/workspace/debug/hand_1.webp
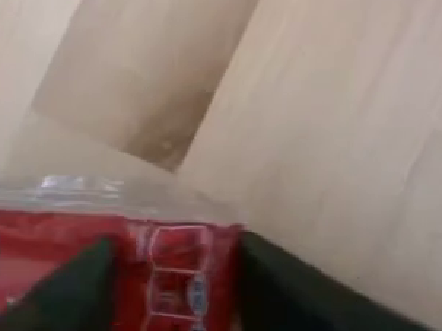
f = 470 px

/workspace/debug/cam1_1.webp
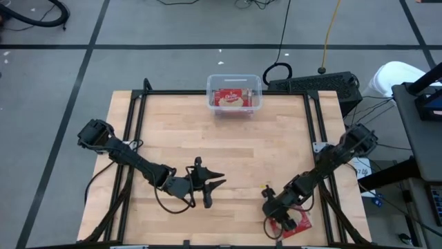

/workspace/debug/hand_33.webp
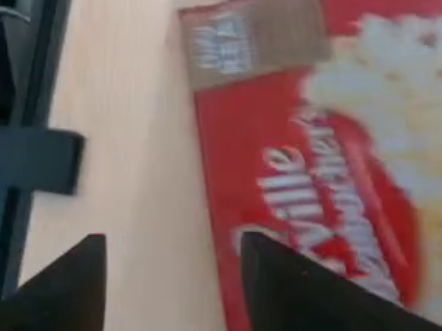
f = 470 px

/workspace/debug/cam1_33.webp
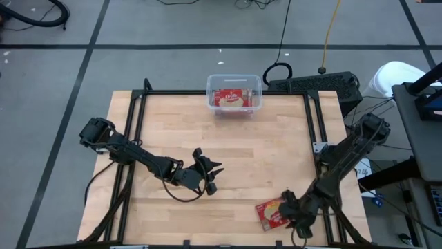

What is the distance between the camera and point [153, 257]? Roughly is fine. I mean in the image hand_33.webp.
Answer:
Close to 17 cm.
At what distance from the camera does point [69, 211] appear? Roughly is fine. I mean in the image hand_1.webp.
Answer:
Approximately 9 cm.
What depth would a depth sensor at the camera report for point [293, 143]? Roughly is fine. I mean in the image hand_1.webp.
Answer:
10 cm.
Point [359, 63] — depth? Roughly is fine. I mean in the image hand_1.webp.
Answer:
Estimated at 10 cm.
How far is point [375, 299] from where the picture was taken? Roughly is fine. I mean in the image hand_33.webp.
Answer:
I'd estimate 8 cm.
